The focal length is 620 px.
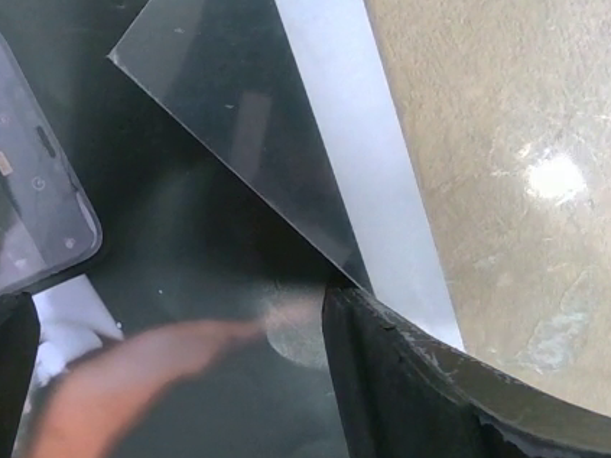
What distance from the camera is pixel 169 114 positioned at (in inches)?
5.36

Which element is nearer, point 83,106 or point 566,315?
point 83,106

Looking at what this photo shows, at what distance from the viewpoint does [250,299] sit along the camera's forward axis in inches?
6.14

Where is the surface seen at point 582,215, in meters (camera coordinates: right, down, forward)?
(0.060, -0.003, 0.147)

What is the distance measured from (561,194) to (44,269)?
12.5 cm

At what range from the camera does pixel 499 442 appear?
0.074 metres

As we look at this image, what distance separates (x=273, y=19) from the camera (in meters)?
0.127

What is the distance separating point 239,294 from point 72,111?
0.060 metres

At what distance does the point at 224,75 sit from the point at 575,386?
115mm

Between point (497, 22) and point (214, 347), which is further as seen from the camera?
point (214, 347)

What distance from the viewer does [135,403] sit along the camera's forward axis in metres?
0.171

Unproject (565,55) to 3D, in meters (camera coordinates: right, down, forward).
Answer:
(0.052, -0.035, 0.132)

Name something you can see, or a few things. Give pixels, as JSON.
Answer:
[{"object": "clear sheet", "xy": [231, 107]}]

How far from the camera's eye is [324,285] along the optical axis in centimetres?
15.4

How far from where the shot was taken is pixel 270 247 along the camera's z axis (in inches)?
5.90

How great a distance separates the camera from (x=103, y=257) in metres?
0.152

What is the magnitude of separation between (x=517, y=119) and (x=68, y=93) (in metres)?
0.099
